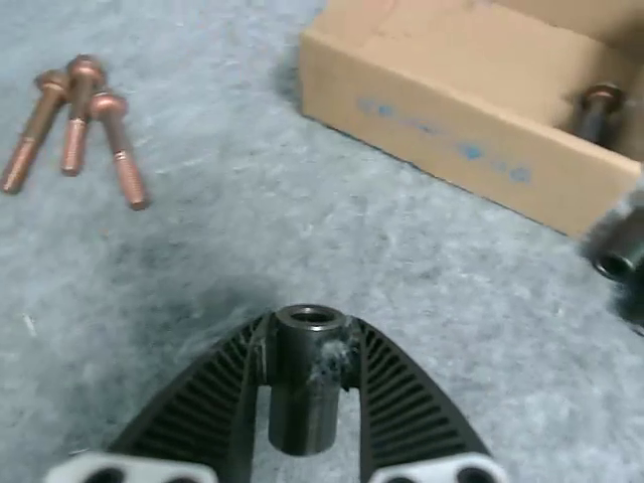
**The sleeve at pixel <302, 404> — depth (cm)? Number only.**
11.2

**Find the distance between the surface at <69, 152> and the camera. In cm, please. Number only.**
23.2

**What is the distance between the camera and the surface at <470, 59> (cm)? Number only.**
27.0

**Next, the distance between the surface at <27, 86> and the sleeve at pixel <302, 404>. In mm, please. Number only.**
266

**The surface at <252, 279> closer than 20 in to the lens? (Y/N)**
Y

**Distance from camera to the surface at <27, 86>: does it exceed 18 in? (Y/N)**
N

